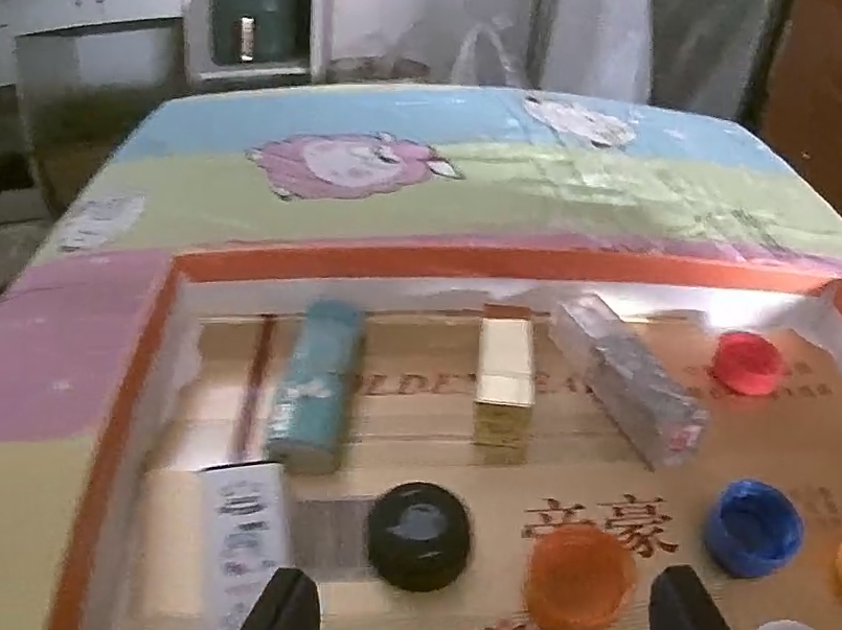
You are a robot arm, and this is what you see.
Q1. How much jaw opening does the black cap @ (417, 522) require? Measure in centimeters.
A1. approx. 2.8 cm

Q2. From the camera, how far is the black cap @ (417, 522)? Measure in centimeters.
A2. approx. 17.2 cm

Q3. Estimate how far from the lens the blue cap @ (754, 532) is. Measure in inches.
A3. approx. 7.5 in

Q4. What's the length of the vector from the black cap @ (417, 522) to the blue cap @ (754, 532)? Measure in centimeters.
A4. approx. 10.6 cm

